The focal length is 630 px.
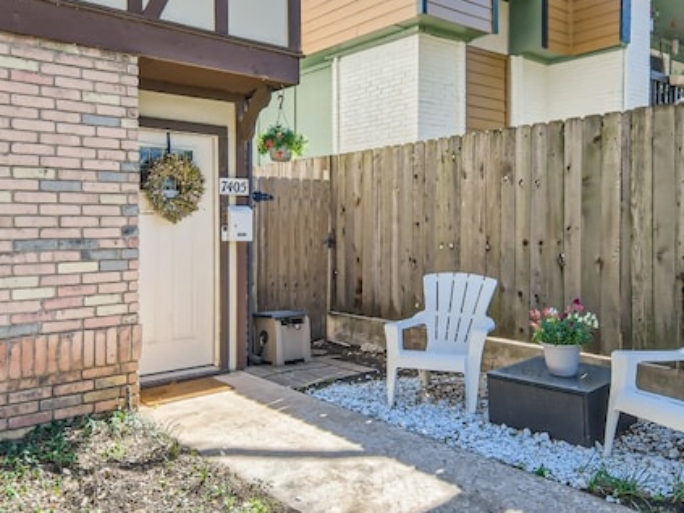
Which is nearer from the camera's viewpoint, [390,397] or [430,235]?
[390,397]

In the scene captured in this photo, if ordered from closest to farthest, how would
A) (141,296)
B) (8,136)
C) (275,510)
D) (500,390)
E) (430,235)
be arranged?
(275,510), (8,136), (500,390), (141,296), (430,235)

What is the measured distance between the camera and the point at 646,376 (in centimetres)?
467

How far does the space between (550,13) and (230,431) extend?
861 centimetres

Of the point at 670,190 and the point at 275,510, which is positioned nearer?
the point at 275,510

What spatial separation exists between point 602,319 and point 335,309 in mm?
2959

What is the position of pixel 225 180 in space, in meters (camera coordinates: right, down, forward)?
(-0.97, -0.63, 5.24)

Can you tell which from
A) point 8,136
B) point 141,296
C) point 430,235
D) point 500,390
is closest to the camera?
point 8,136

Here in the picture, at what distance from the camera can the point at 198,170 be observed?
5038mm

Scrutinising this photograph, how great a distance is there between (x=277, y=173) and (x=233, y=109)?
276 centimetres

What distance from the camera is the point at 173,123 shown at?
4945 millimetres

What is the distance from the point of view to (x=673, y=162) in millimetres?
4489

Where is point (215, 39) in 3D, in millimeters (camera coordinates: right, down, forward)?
(-876, -1497, 4360)

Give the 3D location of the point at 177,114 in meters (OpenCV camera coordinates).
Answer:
(-1.31, -1.13, 4.98)

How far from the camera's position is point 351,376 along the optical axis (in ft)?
17.6

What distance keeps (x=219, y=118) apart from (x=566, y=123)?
109 inches

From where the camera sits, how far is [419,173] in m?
6.17

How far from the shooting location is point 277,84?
4.92 meters

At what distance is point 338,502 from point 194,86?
3413 millimetres

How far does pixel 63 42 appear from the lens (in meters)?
3.67

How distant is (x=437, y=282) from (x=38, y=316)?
2890 mm

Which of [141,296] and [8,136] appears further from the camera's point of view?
[141,296]

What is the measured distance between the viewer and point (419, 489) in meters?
3.06
